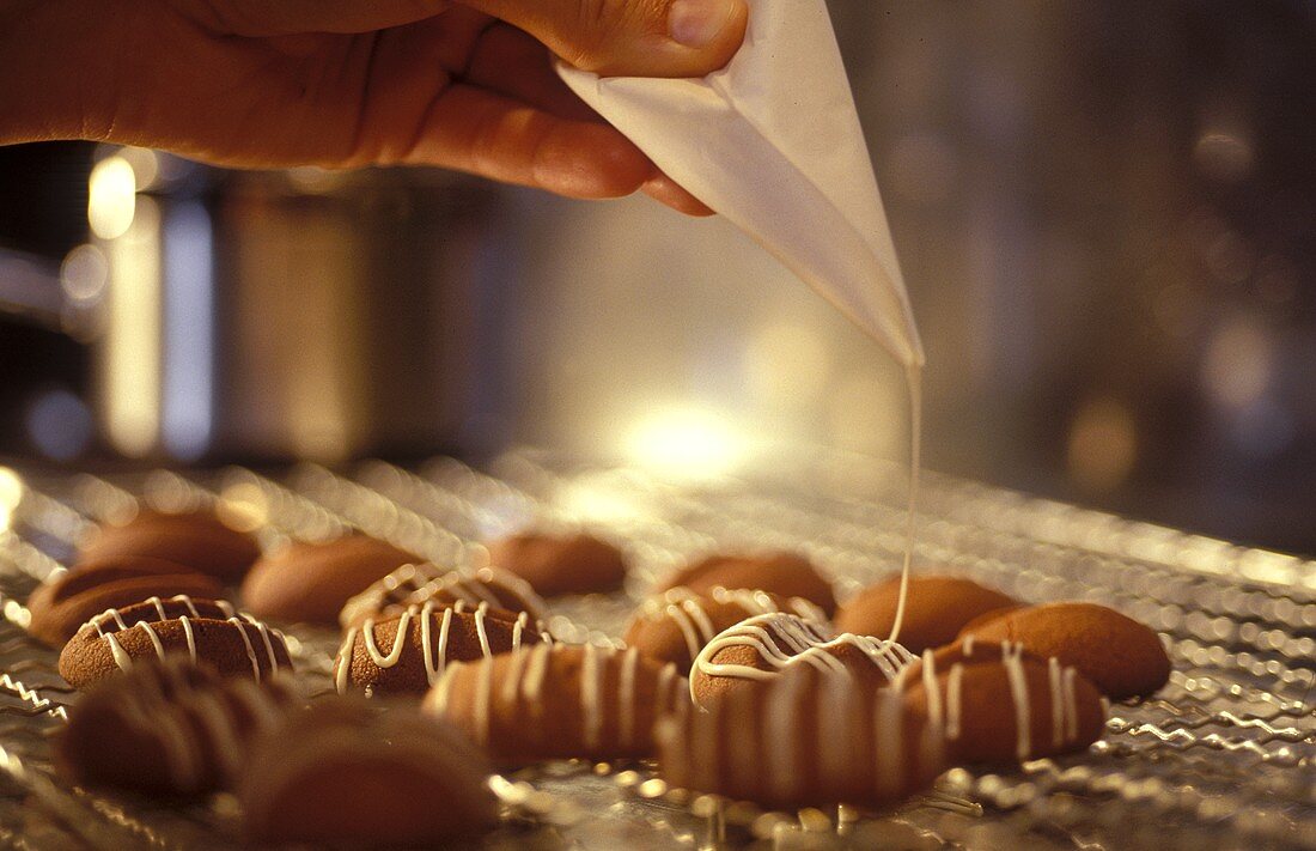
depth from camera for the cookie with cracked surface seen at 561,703 roughly 42.1 cm
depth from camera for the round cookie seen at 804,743 roughly 38.7 cm
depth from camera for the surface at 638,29 roughly 47.0 cm
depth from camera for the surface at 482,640 roughly 46.9 cm
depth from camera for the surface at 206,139 roughly 55.0 cm
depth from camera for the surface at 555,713 roughly 41.9 cm
